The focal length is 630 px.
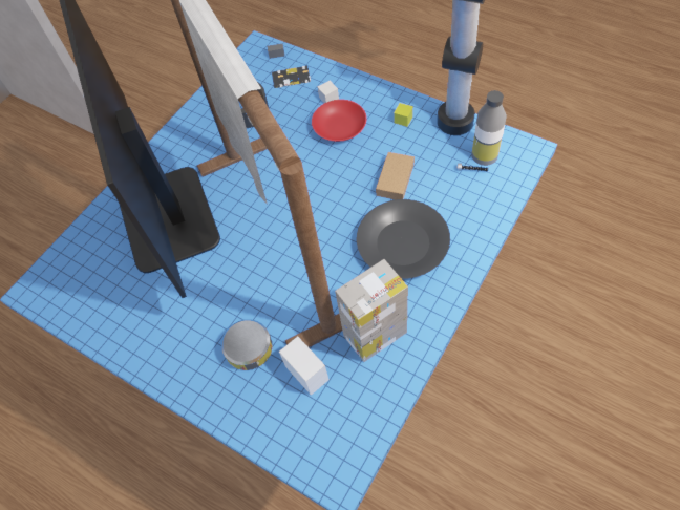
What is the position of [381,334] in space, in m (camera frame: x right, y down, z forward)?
(0.069, 0.131, 1.045)

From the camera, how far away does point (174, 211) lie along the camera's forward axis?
123.3 centimetres

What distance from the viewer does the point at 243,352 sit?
1086 mm

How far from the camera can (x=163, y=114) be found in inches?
92.66

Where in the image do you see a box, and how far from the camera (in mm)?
[304, 365], 1026 mm

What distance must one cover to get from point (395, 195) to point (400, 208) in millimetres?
32

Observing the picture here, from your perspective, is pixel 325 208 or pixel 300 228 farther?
pixel 325 208

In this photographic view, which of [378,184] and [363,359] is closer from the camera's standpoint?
[363,359]

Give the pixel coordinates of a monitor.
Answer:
(139, 167)

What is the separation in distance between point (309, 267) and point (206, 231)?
407mm

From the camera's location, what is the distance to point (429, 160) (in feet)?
4.29

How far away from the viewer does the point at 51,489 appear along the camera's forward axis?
168.8cm

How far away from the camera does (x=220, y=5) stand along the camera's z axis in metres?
2.65

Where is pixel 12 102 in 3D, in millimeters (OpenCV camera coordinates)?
(-1259, -586, 2452)

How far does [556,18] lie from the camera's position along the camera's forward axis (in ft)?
8.03

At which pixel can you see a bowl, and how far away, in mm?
(339,120), 1380 mm

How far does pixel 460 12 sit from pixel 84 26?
2.127ft

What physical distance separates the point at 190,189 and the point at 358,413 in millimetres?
583

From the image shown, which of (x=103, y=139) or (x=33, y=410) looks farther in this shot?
(x=33, y=410)

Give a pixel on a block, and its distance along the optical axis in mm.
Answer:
(403,114), 1336 mm

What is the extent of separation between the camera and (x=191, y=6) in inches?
34.20
